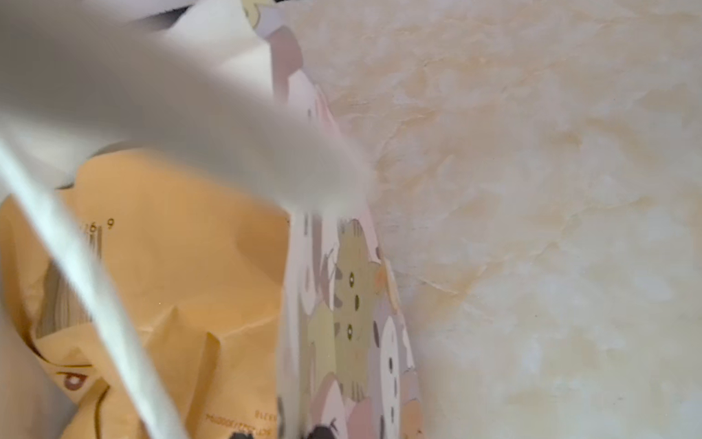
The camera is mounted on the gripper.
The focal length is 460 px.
the spot at <670, 144> camera range (centimetres): 34
estimated depth of the spot at <652, 437> (centimetres): 29
the spot at <156, 7> depth estimate (centimetres): 48
the spot at <372, 10> camera depth (centimetres): 41
